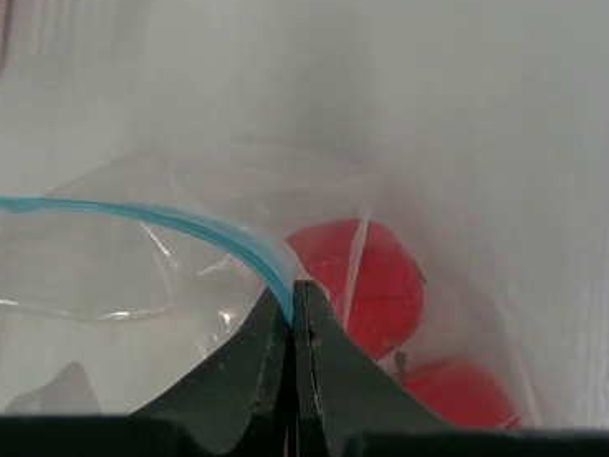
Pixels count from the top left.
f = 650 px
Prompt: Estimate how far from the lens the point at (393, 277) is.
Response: Approximately 27.6 cm

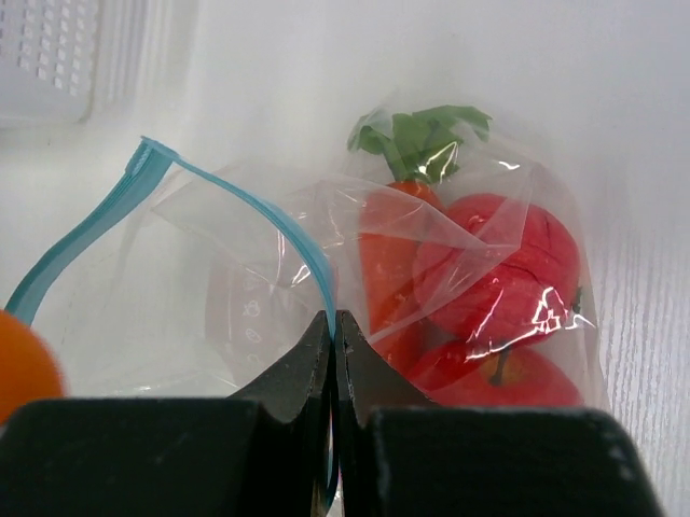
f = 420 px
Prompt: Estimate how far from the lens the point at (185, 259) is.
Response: Approximately 29.3 cm

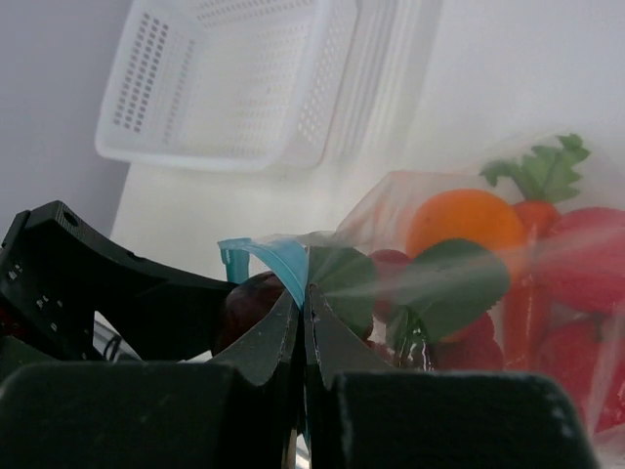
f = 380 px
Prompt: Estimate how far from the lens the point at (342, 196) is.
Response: Approximately 40.4 cm

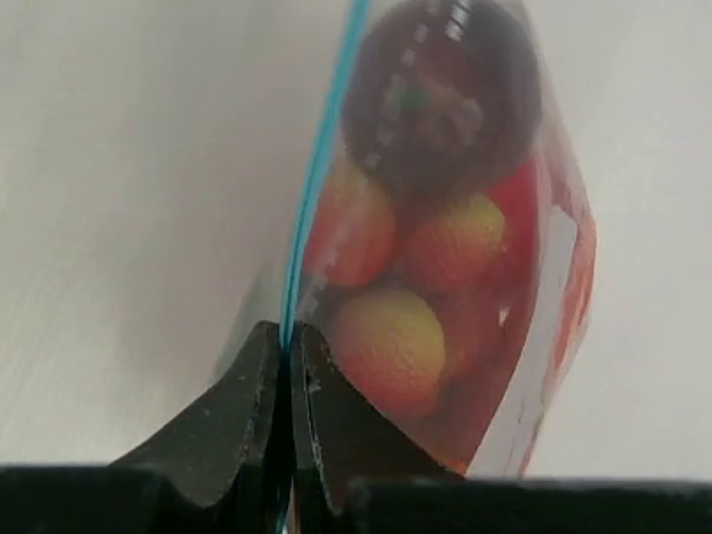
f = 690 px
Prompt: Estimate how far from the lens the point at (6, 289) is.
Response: Approximately 28.8 cm

